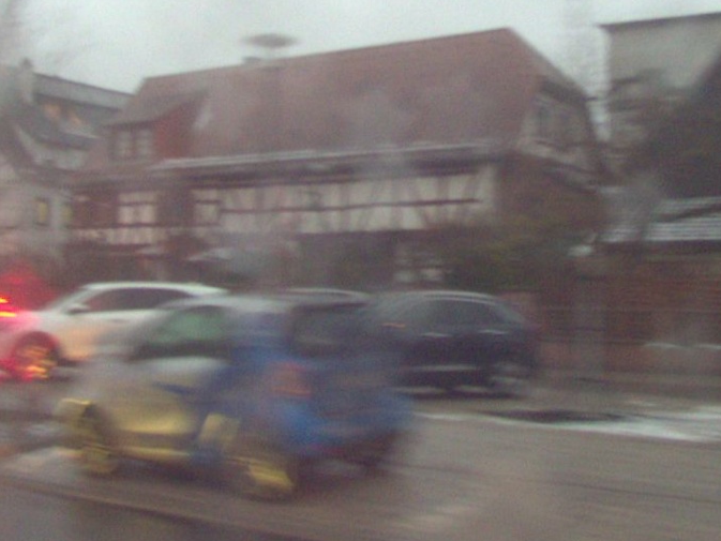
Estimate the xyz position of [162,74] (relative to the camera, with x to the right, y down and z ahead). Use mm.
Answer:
(-8568, -8185, 45666)

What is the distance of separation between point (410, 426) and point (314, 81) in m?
32.0

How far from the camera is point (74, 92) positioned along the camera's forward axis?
11.8 m

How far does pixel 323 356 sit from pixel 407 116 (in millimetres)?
28128

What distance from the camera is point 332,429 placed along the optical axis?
7914 mm

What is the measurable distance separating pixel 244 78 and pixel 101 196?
725 cm

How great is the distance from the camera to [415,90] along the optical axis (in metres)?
36.4

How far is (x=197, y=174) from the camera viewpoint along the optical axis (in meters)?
38.0

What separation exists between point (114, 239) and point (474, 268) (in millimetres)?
19029

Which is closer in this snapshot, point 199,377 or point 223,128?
point 199,377

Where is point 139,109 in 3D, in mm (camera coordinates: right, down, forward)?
(-8856, -6215, 42438)

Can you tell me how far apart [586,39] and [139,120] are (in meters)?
30.1

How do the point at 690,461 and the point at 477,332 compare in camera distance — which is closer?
the point at 690,461

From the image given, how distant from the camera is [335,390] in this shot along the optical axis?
810 centimetres

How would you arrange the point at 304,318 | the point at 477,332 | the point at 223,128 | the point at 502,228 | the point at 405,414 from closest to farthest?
the point at 304,318 < the point at 405,414 < the point at 477,332 < the point at 502,228 < the point at 223,128

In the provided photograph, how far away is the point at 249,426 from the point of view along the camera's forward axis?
26.2 ft

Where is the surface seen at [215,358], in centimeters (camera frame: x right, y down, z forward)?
(-111, 65, 815)

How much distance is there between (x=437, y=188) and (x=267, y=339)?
84.5 ft

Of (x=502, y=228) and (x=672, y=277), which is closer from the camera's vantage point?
(x=672, y=277)

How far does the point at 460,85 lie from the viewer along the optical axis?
35547mm

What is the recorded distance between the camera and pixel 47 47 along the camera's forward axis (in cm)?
1179

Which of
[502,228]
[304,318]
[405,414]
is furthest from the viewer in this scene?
[502,228]

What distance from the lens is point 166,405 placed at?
8424 mm
